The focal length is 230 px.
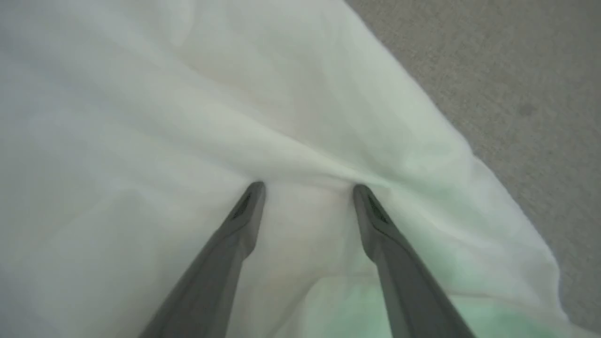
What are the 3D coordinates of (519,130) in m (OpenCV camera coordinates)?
(0.103, -0.017, 0.106)

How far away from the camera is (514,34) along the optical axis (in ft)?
0.381

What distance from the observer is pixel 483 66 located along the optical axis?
0.359ft

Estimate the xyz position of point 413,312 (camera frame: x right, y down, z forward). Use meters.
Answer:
(0.029, 0.037, 0.058)

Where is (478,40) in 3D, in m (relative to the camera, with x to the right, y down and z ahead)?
(0.088, -0.063, 0.112)

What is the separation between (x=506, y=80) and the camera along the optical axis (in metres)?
0.110

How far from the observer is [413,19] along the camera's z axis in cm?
11.1

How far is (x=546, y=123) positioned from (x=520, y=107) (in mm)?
16

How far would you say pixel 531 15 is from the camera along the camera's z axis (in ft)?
0.398

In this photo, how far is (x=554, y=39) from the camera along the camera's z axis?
0.121 m

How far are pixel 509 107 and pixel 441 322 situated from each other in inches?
4.22

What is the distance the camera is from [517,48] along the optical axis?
0.114 m

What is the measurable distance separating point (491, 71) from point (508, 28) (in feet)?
0.103

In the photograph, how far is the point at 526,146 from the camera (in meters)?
0.105

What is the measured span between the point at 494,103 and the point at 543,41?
58 millimetres

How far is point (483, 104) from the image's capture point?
0.346 ft
